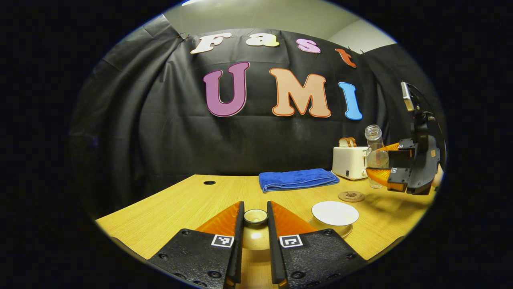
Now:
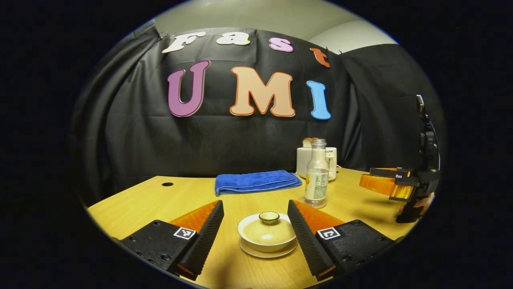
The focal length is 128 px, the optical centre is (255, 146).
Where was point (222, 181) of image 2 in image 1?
[267, 179]
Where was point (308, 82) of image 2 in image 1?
[339, 84]
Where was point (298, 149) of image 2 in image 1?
[334, 148]
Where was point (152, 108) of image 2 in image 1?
[189, 108]
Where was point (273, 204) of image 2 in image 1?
[319, 199]
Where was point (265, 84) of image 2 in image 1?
[302, 85]
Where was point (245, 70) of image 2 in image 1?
[282, 72]
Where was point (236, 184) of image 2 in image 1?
[281, 181]
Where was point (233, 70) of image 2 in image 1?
[271, 71]
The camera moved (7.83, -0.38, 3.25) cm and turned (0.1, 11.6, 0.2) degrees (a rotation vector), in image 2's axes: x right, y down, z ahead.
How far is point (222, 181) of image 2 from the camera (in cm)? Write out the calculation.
In image 1: (267, 179)
Lens distortion: too large to triangulate
Estimated depth ≈ 49.5 cm
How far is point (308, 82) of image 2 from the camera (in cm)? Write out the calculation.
In image 1: (339, 84)
Lens distortion: too large to triangulate
Estimated depth ≈ 65.7 cm
